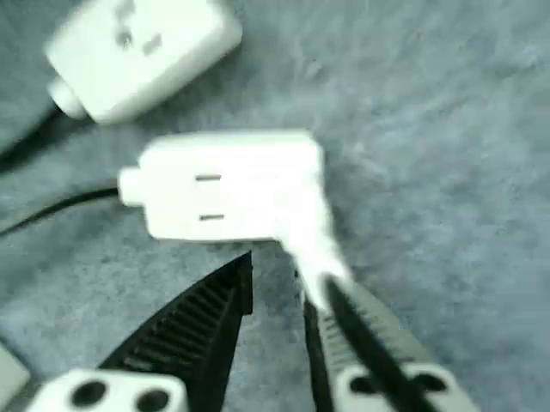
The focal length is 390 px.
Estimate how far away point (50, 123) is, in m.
0.102
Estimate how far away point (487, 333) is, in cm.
12.5
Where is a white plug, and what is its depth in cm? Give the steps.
Pixel: (123, 55)
Edge pixels: (50, 61), (216, 61)
Apparent size = 216 - 50 = 166 px
Physical size ≈ 4.1 cm
Depth = focal length · physical size / apparent size = 390 · 4.1 / 166 = 9.6 cm
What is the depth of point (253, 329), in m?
0.126
